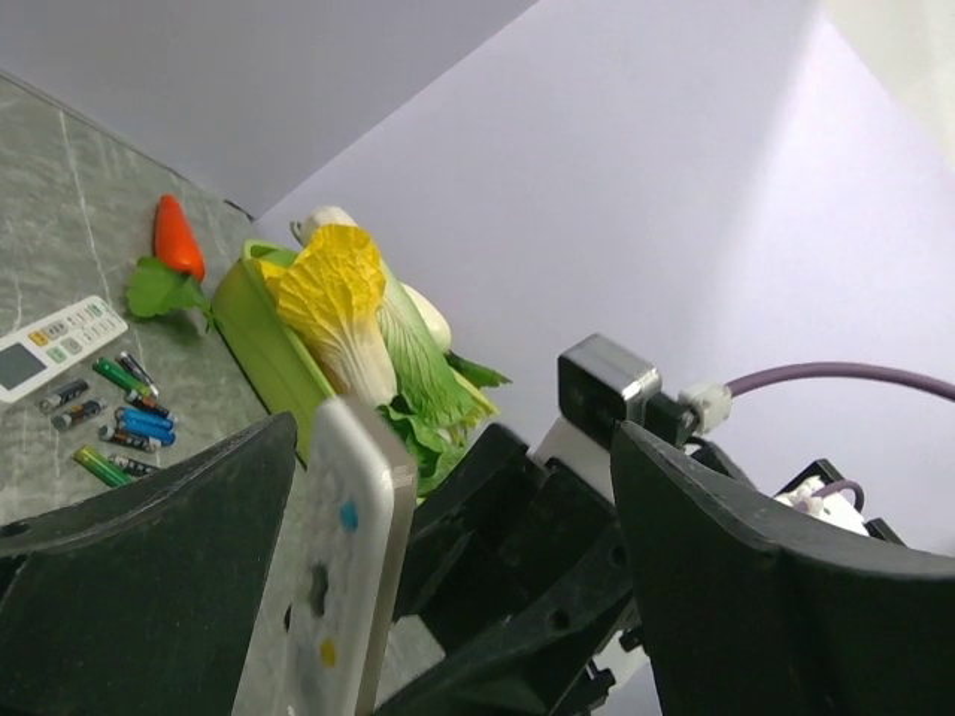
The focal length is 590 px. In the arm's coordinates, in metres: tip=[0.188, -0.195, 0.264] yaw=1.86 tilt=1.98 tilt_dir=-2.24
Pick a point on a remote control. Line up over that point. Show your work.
Remote control: pixel (38, 351)
Where the gripper would land: (387, 478)
Gap right in the image ≈ -0.155 m
Gap up in the image ≈ 0.215 m
Image right, in the arm's axes = (cos(yaw), sin(yaw)) = (cos(1.86), sin(1.86)) = (-0.285, 0.958)
Image up, in the arm's axes = (-sin(yaw), cos(yaw)) = (-0.958, -0.285)
Move = gap right × image right + gap up × image up = -0.155 × (-0.285, 0.958) + 0.215 × (-0.958, -0.285) = (-0.162, -0.210) m
Goal = tip + move = (0.188, -0.195) + (-0.162, -0.210) = (0.026, -0.405) m
Length of the move = √((-0.162)² + (-0.210)²) = 0.265 m
Lined up to begin with (within 0.02 m)? 0.265 ≥ 0.02, so no
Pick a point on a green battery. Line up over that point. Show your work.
Green battery: pixel (108, 473)
Where the gripper would land: (387, 478)
Gap right in the image ≈ -0.068 m
Gap up in the image ≈ 0.207 m
Image right, in the arm's axes = (cos(yaw), sin(yaw)) = (cos(1.86), sin(1.86)) = (-0.285, 0.958)
Image up, in the arm's axes = (-sin(yaw), cos(yaw)) = (-0.958, -0.285)
Move = gap right × image right + gap up × image up = -0.068 × (-0.285, 0.958) + 0.207 × (-0.958, -0.285) = (-0.179, -0.124) m
Goal = tip + move = (0.188, -0.195) + (-0.179, -0.124) = (0.009, -0.319) m
Length of the move = √((-0.179)² + (-0.124)²) = 0.218 m
Lined up to begin with (within 0.02 m)? 0.218 ≥ 0.02, so no
